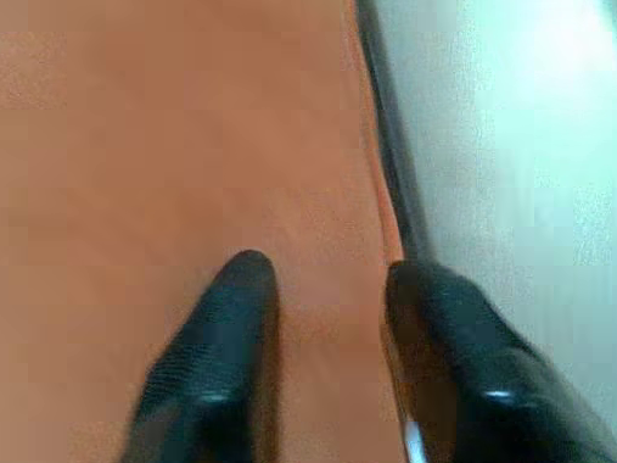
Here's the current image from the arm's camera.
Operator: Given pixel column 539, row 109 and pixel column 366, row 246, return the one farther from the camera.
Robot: Pixel column 539, row 109.
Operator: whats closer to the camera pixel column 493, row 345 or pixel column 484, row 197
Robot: Pixel column 493, row 345.
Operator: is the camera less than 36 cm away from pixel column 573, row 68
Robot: Yep.
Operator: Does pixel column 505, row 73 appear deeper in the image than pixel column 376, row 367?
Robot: Yep.
